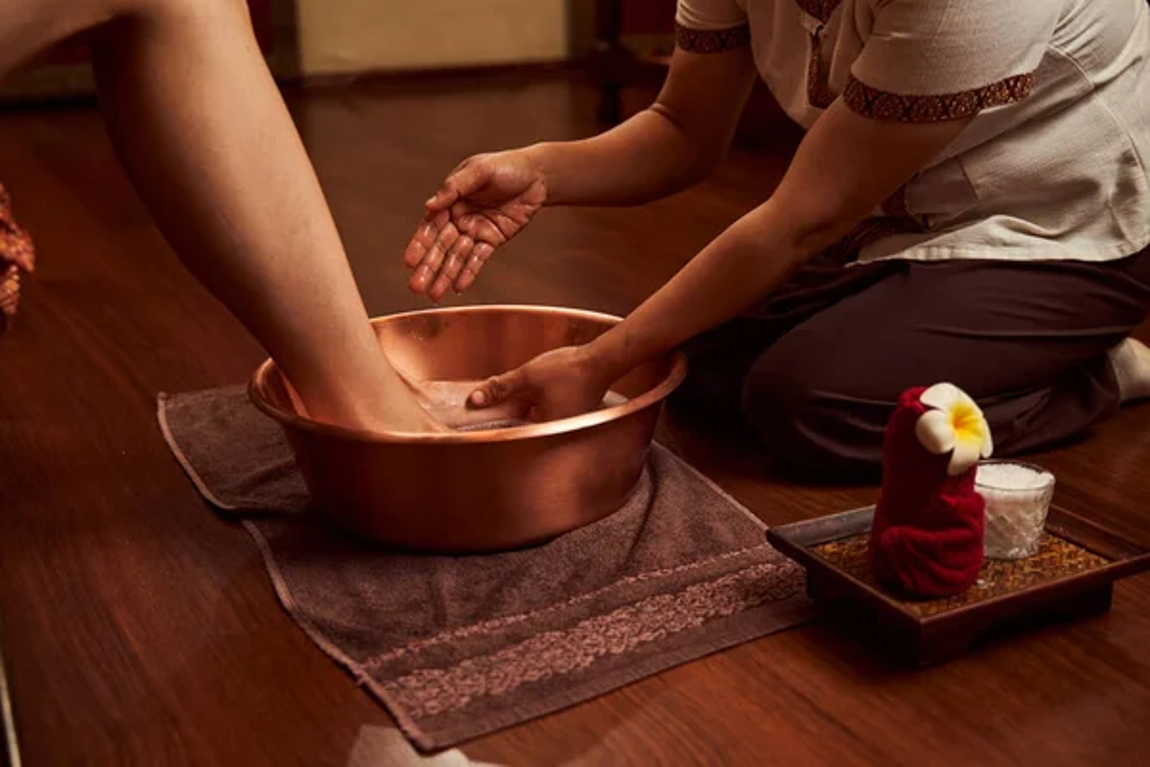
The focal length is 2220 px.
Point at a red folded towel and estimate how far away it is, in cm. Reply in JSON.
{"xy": [930, 499], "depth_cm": 176.3}
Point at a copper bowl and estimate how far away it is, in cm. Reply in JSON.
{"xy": [476, 461], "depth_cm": 188.1}
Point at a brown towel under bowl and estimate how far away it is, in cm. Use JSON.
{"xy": [493, 601], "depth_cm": 189.7}
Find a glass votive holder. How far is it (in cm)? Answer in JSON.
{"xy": [1014, 507], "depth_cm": 183.4}
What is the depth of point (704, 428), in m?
2.298
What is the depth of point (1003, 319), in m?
2.133
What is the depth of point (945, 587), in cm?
177.9
